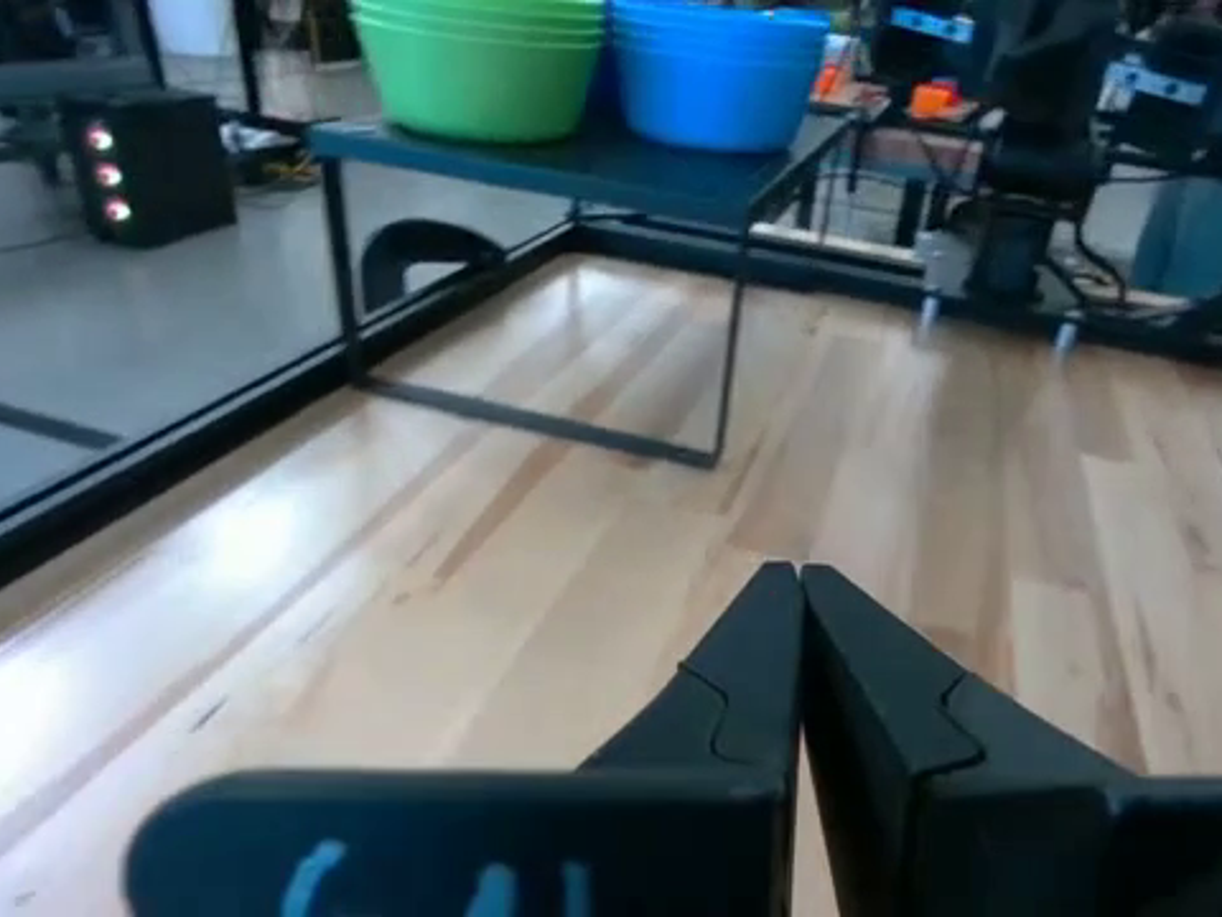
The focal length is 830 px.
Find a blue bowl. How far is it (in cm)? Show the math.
Pixel: (703, 103)
Endpoints: (623, 96), (809, 101)
Size in pixels = sqrt((809 - 623)^2 + (101 - 96)^2) = 186 px
Real size: about 10.1 cm
Depth = focal length * real size / size in pixels = 830 * 10.1 / 186 = 45.1 cm
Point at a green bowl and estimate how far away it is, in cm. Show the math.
Pixel: (464, 87)
Endpoints: (371, 73), (584, 98)
Size in pixels = sqrt((584 - 371)^2 + (98 - 73)^2) = 214 px
Real size: about 9.9 cm
Depth = focal length * real size / size in pixels = 830 * 9.9 / 214 = 38.4 cm
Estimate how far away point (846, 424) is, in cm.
48.3
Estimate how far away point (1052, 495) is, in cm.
43.9
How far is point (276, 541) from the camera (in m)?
0.330
